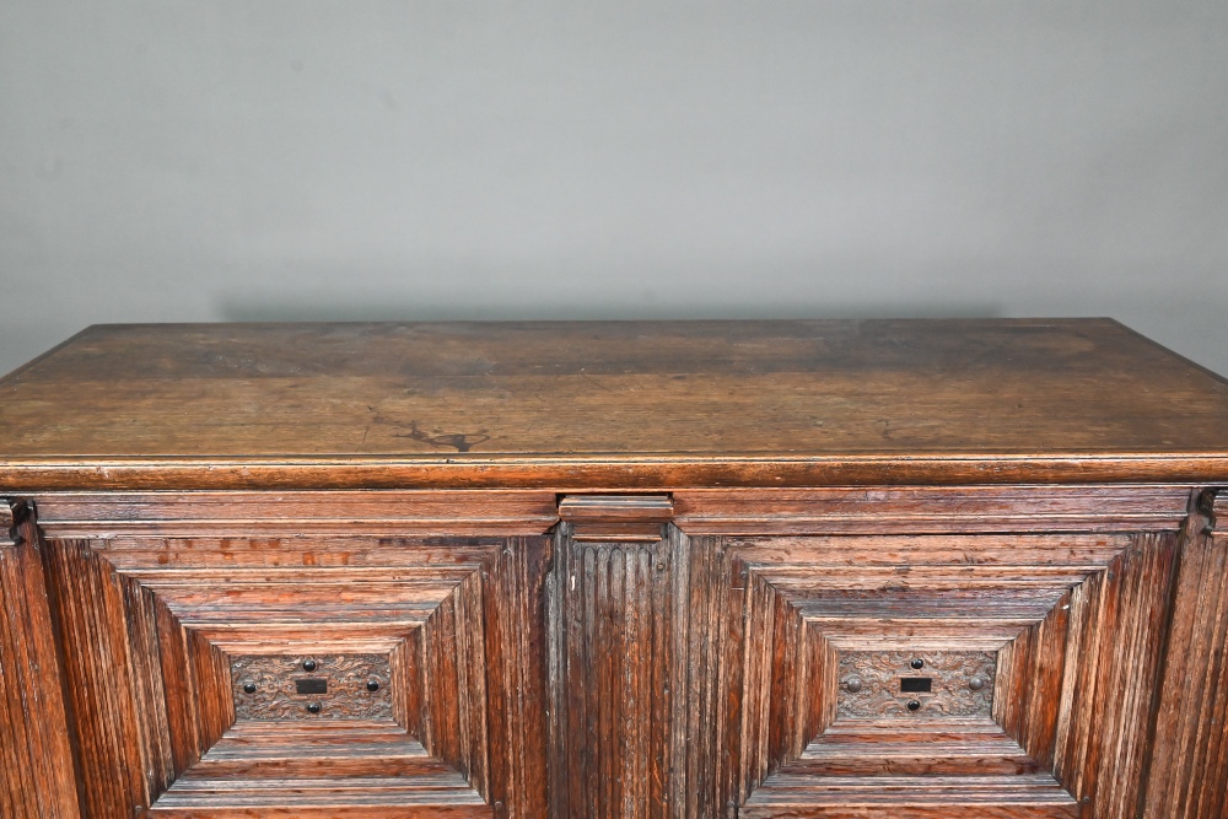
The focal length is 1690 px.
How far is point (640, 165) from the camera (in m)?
2.723
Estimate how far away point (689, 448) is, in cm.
205.1
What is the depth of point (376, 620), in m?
2.127
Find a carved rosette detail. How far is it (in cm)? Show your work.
Position in the image: (296, 704)
Endpoints: (232, 685), (388, 688)
Size in pixels = sqrt((388 - 232)^2 + (688 - 685)^2) = 156 px
Actual size: about 20.0 cm
Depth = focal length * actual size / size in pixels = 1690 * 20.0 / 156 = 216.7 cm
